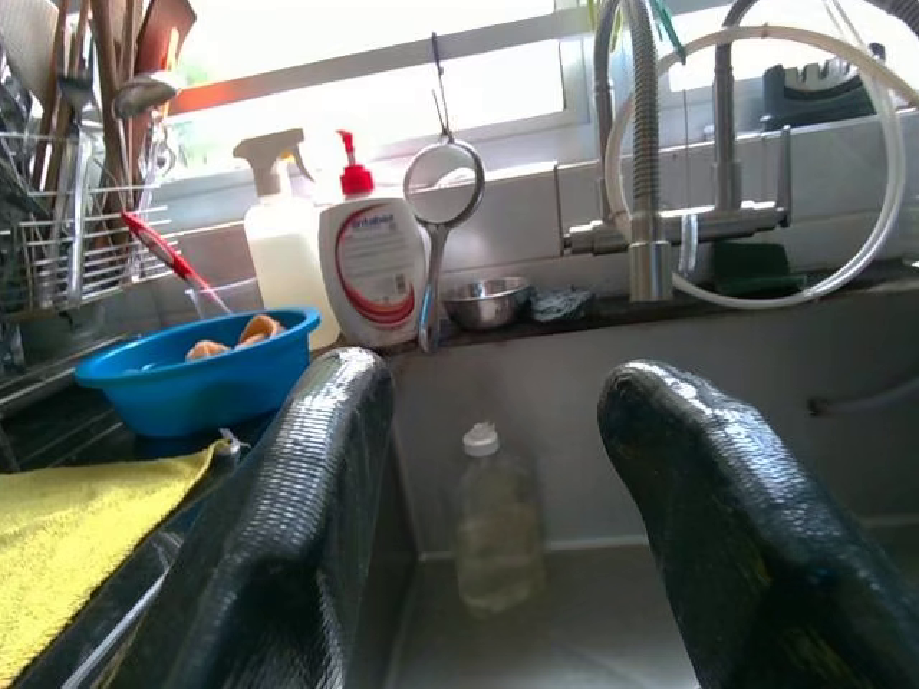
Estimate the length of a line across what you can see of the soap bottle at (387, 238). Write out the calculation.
Real size ≈ 9.5 cm
Opposite edges: (319, 238), (425, 238)
Apparent size = 425 - 319 = 106 px
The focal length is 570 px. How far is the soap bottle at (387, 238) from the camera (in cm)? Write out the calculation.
Depth = focal length × real size / apparent size = 570 × 9.5 / 106 = 51.1 cm
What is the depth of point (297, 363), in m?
0.414
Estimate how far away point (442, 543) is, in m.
0.587
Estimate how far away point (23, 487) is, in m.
0.343
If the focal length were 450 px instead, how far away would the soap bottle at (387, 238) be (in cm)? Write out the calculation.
Depth = focal length × real size / apparent size = 450 × 9.5 / 106 = 40.3 cm
